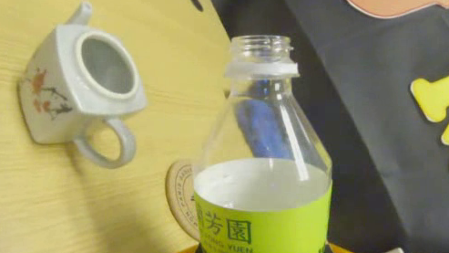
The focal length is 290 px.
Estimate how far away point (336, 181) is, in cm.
64.1
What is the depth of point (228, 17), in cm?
85.7
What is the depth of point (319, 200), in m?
0.112
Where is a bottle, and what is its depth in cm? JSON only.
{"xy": [264, 164], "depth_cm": 10.9}
